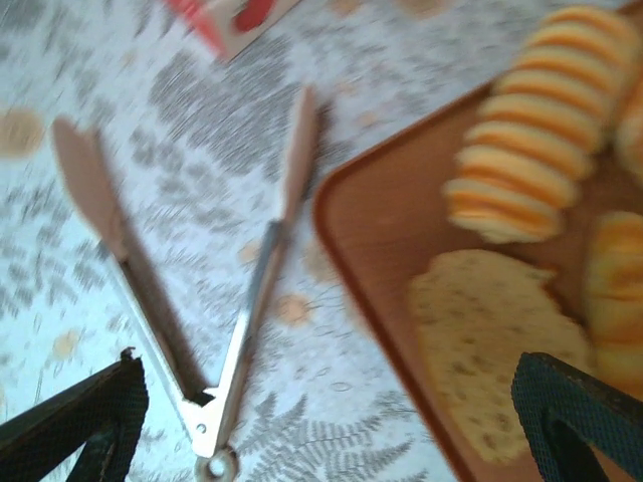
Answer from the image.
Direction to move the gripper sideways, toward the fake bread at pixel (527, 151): right.
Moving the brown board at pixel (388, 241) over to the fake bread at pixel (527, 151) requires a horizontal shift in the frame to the right.
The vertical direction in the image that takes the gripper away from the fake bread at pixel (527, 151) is down.
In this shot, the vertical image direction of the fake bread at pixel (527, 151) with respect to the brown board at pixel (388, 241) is up.
